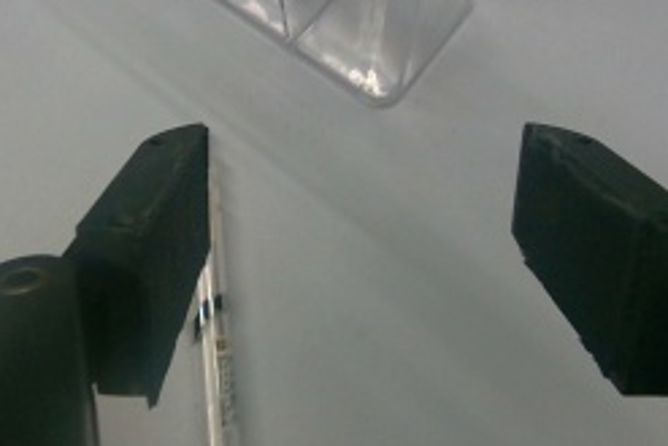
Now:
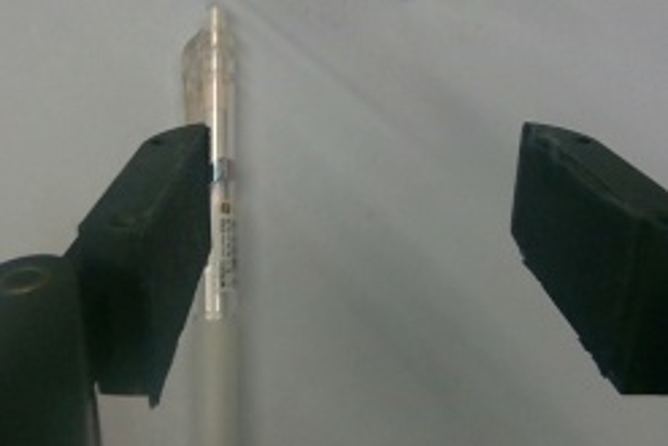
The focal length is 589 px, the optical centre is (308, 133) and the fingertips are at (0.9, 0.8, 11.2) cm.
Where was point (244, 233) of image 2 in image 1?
[241, 364]
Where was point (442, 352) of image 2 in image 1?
out of view
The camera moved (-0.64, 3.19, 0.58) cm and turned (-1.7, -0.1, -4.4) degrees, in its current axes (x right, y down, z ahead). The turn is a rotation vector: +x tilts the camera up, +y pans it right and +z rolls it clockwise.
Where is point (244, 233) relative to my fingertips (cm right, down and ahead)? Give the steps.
In image 1: (241, 364)
Lens distortion: small
With the camera's turn undone = (241, 364) rotated by (1.7, 0.1, 4.4) degrees = (226, 338)
Disparity in y = 338 - 233 = 105 px
Pixels from centre = 338 - 133 = 205 px
Depth = (focal length * move down - pixels from centre * move ahead) / disparity = (589 * 3.19 - 205 * 0.58) / 105 = (1878.91 - 118.9) / 105 = 1760.01 / 105 = 16.8 cm
Right of the camera = (x - centre x) * depth / focal length = (244 - 308) * 16.8 / 589 = -1.8 cm
Down from the camera = (y - centre y) * depth / focal length = (233 - 133) * 16.8 / 589 = 2.9 cm
From the fingertips = (right, down, depth) - fingertips = (-1.8, 2.9, 16.8) - (0.9, 0.8, 11.2) = (-2.7, 2.1, 5.6) cm
Between the fingers? no
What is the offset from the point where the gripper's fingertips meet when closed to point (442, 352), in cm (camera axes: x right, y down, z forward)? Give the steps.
In image 1: out of view, so can't triangulate
Depth: about 15.4 cm
Right of the camera = (x - centre x) * depth / focal length = (442 - 308) * 15.4 / 589 = 3.5 cm
Down from the camera = (y - centre y) * depth / focal length = (352 - 133) * 15.4 / 589 = 5.7 cm
From the fingertips = (right, down, depth) - fingertips = (3.5, 5.7, 15.4) - (0.9, 0.8, 11.2) = (2.6, 4.9, 4.2) cm
Between the fingers? no
